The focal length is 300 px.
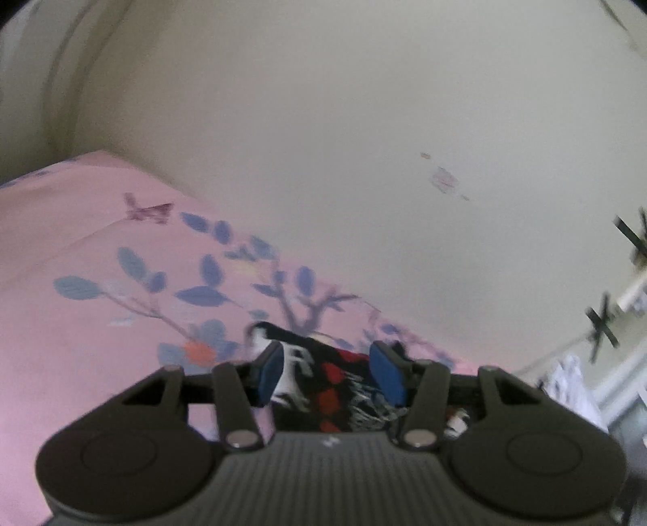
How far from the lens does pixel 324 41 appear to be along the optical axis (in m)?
0.273

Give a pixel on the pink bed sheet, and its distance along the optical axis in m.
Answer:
(81, 283), 0.178 m

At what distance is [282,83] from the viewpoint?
29.8 centimetres

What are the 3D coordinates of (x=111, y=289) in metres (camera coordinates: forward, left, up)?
(0.198, 0.177, -0.011)

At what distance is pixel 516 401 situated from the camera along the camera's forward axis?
7.0 centimetres

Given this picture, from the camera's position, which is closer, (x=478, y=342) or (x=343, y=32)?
(x=343, y=32)

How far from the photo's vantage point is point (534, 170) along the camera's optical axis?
32.2 centimetres

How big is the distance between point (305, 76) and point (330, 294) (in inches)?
11.27

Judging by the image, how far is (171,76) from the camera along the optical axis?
0.940 feet

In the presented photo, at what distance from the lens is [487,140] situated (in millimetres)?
314

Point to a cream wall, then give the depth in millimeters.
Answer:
[364, 142], 329 millimeters

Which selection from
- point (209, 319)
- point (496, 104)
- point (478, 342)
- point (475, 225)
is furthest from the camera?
point (478, 342)

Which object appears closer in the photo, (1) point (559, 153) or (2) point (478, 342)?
(1) point (559, 153)

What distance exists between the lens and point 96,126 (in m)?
0.305

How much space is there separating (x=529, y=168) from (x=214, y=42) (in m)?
0.440

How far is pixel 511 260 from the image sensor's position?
38.4 cm

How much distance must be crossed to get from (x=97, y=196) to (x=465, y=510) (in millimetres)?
384

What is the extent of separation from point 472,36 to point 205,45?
332 millimetres

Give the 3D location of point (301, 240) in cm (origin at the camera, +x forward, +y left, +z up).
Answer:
(39.2, 3.5, 4.4)
